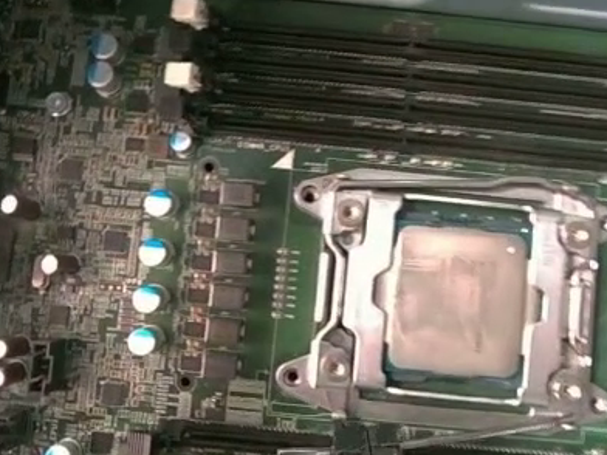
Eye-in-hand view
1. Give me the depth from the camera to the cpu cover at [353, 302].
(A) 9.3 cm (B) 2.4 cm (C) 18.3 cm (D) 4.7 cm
C
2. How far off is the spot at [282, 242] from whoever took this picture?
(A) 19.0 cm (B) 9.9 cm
A
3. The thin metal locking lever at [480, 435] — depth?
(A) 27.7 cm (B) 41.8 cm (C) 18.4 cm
C
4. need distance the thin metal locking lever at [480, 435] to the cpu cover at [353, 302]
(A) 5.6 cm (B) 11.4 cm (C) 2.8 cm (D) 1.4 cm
A
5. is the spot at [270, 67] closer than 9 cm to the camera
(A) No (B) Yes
A
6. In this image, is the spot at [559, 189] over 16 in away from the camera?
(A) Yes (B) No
B
